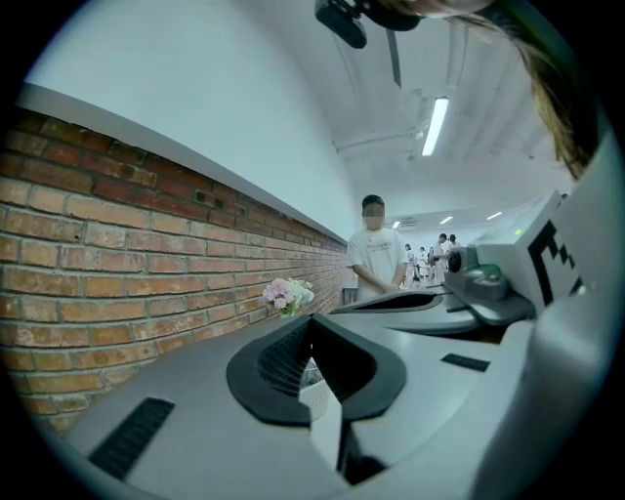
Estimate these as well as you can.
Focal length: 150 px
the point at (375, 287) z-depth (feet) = 3.2
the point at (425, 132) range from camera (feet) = 4.8
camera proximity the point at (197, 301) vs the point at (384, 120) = point at (197, 301)
